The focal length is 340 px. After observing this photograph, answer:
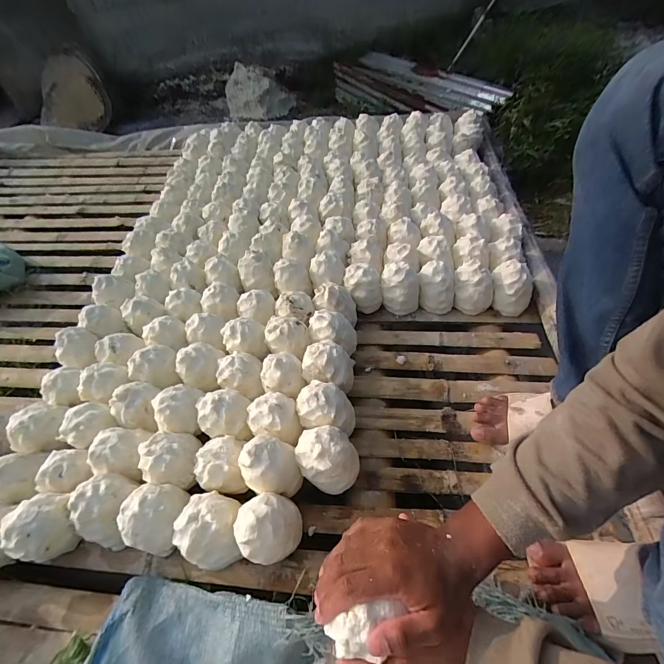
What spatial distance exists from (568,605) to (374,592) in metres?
0.32

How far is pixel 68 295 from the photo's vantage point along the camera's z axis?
890 millimetres

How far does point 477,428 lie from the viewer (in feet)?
1.93

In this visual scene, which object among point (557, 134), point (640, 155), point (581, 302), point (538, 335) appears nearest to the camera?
point (640, 155)

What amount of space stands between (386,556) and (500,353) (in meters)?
0.52

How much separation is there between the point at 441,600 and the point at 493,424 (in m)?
0.35

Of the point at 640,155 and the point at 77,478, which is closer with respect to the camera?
the point at 640,155

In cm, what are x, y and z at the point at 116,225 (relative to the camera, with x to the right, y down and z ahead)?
(-66.7, -33.0, 105.5)

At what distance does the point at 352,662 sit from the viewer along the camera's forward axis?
29.8 centimetres

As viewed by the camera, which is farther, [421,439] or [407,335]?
[407,335]

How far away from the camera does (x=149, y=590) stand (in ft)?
1.54

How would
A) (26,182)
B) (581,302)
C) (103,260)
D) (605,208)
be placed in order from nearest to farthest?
(605,208) → (581,302) → (103,260) → (26,182)

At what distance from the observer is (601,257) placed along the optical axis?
1.185 feet

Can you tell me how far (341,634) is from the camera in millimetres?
298

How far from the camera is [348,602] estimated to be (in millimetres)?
298

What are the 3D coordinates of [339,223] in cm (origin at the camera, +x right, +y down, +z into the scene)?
(1.7, -26.9, 84.6)

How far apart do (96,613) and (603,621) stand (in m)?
0.66

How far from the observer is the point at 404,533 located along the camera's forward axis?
346 mm

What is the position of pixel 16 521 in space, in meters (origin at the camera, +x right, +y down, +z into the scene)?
(-0.423, 0.254, 0.457)

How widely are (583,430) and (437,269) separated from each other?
18.80 inches

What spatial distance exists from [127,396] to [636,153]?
2.365 ft

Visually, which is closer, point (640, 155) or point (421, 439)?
point (640, 155)

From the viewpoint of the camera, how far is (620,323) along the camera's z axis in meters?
0.39
